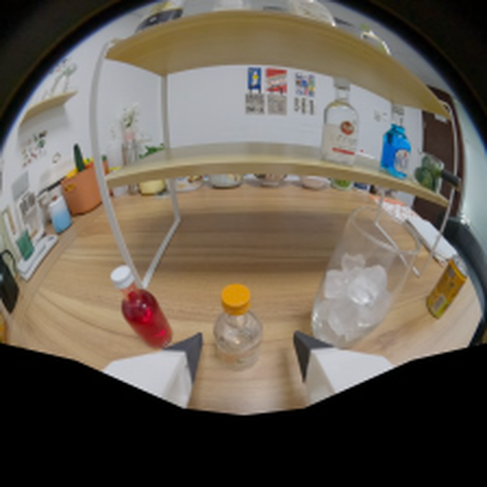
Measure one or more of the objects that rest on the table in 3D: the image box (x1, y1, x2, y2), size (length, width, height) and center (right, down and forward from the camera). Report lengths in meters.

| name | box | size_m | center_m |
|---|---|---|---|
| clear bottle with orange cap | [213, 285, 263, 370] | [0.035, 0.026, 0.097] | [-0.004, 0.075, 0.133] |
| red liquid bottle | [111, 265, 172, 348] | [0.036, 0.024, 0.097] | [-0.088, 0.066, 0.147] |

